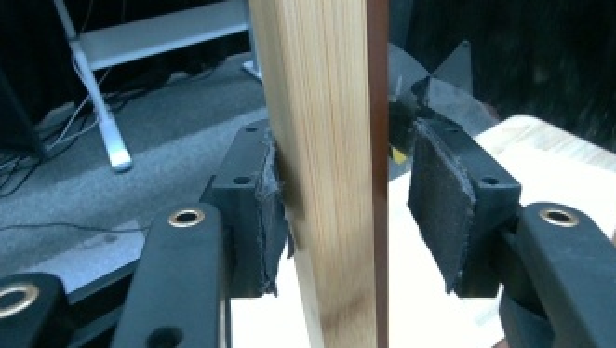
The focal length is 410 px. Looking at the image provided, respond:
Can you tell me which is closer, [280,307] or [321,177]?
[321,177]

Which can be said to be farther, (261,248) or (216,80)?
(216,80)

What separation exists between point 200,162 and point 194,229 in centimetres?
152.0

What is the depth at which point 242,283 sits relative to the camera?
8.6 centimetres

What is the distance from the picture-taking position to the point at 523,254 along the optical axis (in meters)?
0.070

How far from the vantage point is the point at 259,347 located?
0.302 meters

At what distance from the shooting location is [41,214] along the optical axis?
4.443ft

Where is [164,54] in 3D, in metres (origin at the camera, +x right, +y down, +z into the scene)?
(-0.704, -0.588, 1.993)

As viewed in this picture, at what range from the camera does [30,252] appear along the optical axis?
4.063 ft

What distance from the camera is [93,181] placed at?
1.477 meters

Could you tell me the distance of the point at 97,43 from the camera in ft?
5.242

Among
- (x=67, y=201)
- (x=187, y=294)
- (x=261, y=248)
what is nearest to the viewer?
(x=187, y=294)

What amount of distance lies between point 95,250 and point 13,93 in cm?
53.7

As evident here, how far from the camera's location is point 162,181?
1.466 metres

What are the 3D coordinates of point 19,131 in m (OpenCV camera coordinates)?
(-0.941, -0.140, 1.335)

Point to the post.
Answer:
(321, 164)

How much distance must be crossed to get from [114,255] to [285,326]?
106.6 cm

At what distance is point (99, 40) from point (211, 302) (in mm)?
1826
